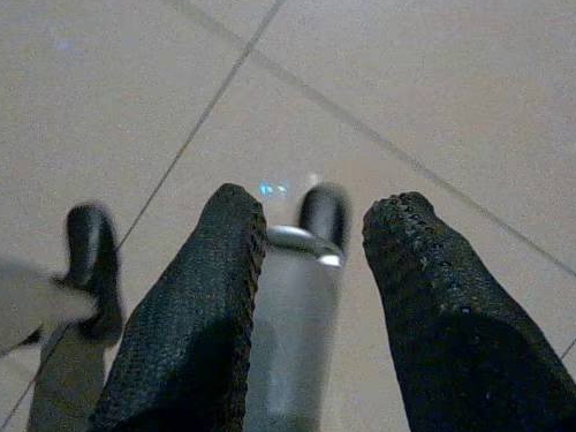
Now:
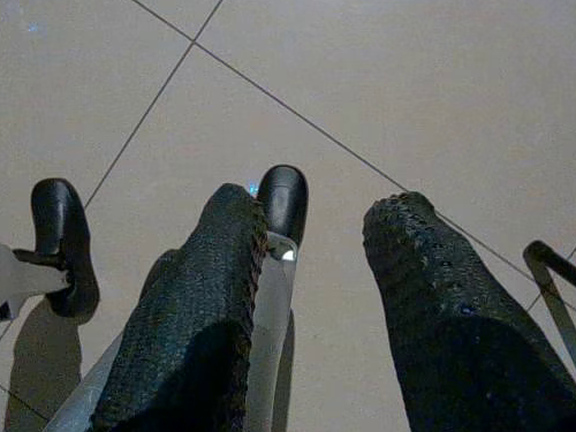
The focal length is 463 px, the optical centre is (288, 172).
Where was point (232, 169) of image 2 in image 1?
[283, 177]
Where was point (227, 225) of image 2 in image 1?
on the gripper
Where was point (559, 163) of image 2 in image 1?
out of view
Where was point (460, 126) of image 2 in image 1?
[520, 130]
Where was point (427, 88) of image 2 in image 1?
[487, 90]
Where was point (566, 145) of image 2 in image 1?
out of view
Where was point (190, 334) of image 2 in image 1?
on the gripper
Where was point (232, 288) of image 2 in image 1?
on the gripper
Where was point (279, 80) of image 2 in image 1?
[332, 83]
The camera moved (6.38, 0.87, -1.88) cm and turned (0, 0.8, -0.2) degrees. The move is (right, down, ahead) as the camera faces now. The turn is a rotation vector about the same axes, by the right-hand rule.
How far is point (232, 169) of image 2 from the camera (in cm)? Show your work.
In image 1: (283, 177)
Lens distortion: small
Without the rotation = (283, 177) rotated by (0, -0.8, 0.2) degrees = (277, 177)
Shift in x = 277 - 232 = 45 px
Pixels from centre = 277 - 288 = -11 px
Depth = (focal length · move right - pixels from centre · move ahead) / shift = (463 · 6.38 - (-11) · (-1.88)) / 45 = (2953.94 - 20.68) / 45 = 2933.26 / 45 = 65.2 cm
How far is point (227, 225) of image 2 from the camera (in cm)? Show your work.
In image 1: it moves with the camera, so can't triangulate
Depth ≈ 8.0 cm
